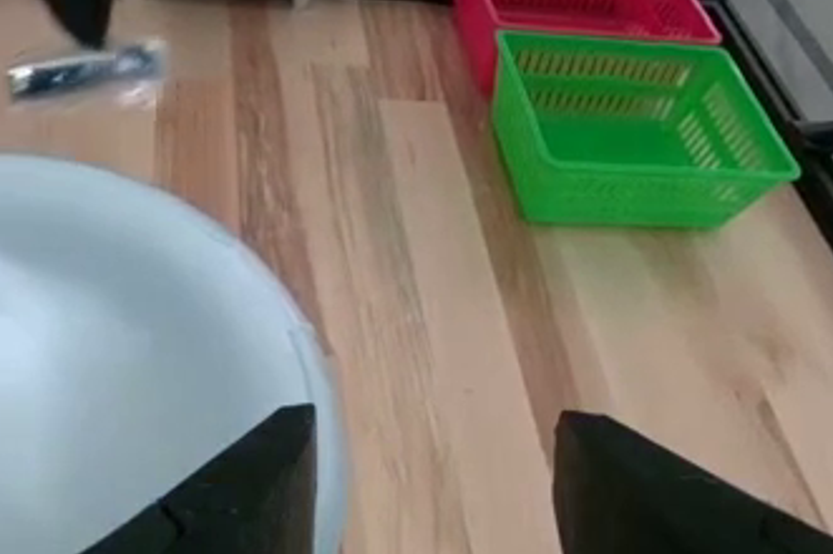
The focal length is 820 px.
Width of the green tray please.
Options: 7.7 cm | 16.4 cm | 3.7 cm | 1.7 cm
16.4 cm
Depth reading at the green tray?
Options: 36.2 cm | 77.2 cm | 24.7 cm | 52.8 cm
52.8 cm
